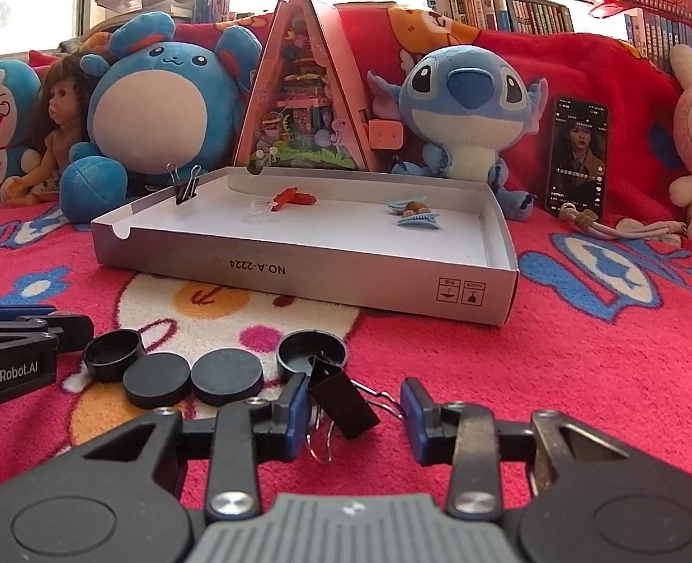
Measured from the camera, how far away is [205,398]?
0.551ft

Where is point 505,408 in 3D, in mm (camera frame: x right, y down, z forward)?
(72, 57, 172)

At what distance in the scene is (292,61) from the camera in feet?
1.396

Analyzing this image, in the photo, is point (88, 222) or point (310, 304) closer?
point (310, 304)

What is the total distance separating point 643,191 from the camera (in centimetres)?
43.9

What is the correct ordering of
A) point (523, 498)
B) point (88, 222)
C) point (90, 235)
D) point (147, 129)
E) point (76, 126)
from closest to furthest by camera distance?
point (523, 498) → point (90, 235) → point (88, 222) → point (147, 129) → point (76, 126)

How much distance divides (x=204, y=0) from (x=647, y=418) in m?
0.684

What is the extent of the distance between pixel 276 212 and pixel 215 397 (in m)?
0.265

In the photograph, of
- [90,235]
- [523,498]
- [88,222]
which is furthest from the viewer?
[88,222]

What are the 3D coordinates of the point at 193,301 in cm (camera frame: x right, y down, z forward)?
(-9.5, 1.2, 24.7)

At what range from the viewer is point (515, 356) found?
0.206 metres

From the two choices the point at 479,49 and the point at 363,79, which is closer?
the point at 479,49

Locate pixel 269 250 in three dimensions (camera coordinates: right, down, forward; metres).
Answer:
(-0.045, -0.018, 0.242)

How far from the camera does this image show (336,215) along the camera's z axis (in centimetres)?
40.2

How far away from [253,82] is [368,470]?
1.395 feet

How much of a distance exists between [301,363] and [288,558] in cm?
14.9

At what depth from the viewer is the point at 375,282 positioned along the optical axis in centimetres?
23.5

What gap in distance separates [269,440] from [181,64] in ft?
1.560

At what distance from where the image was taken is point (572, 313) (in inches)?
9.52

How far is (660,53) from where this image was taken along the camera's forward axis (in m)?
0.409

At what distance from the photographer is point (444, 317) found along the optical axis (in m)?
0.234

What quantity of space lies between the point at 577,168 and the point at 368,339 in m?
0.394

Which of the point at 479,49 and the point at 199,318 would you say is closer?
the point at 199,318
